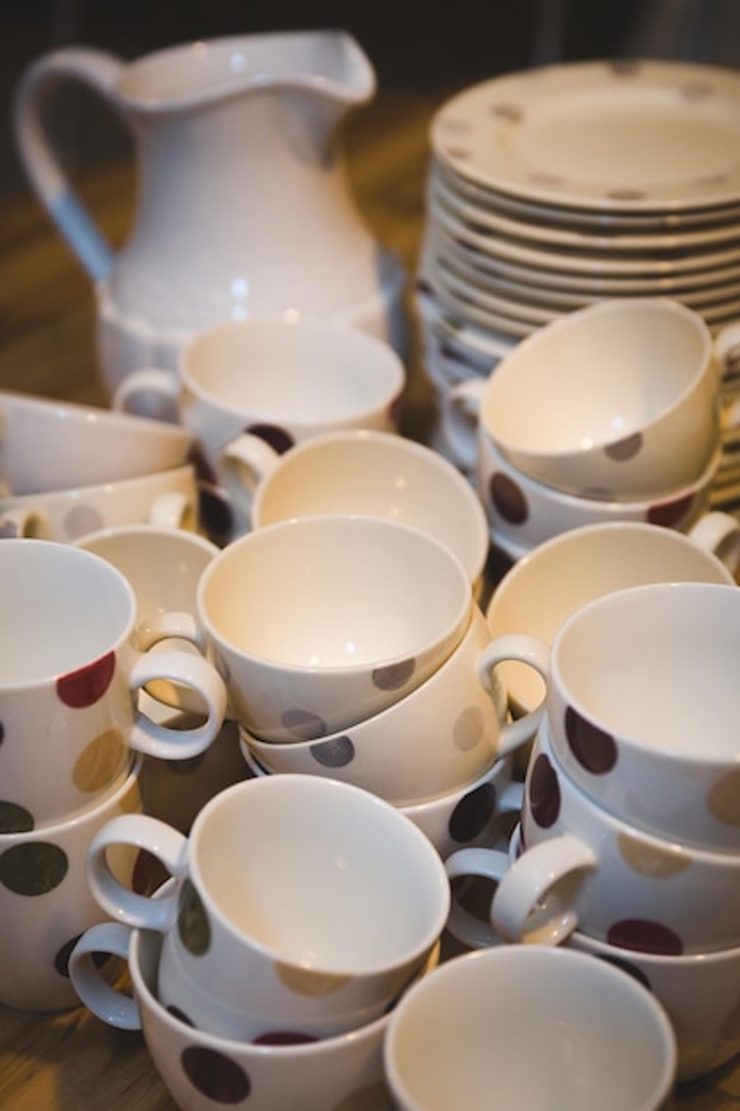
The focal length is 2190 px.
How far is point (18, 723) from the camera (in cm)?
74.2
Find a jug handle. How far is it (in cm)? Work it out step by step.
Position in the image: (45, 155)
Edges: (55, 50), (93, 279)
Apparent size = sqrt((93 - 55)^2 + (279 - 50)^2) = 232 px
Actual size: about 11.9 cm
Depth = focal length * actual size / apparent size = 2190 * 11.9 / 232 = 112.3 cm
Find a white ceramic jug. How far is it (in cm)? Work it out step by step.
Position in the image: (220, 190)
Edges: (18, 87), (401, 283)
Apparent size = sqrt((401 - 18)^2 + (283 - 87)^2) = 430 px
Actual size: about 20.5 cm
Depth = focal length * actual size / apparent size = 2190 * 20.5 / 430 = 104.4 cm
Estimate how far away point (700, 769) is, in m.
0.702
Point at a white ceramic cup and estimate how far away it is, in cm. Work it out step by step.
Position in the image: (284, 907)
Edges: (96, 897), (448, 907)
Apparent size = sqrt((448 - 96)^2 + (907 - 897)^2) = 352 px
Actual size: about 12.0 cm
Depth = focal length * actual size / apparent size = 2190 * 12.0 / 352 = 74.7 cm
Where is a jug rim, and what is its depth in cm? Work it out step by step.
Position in the image: (244, 71)
Edges: (118, 82), (368, 59)
Apparent size = sqrt((368 - 118)^2 + (82 - 59)^2) = 251 px
Actual size: about 12.4 cm
Depth = focal length * actual size / apparent size = 2190 * 12.4 / 251 = 108.2 cm
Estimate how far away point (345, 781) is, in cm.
77.6
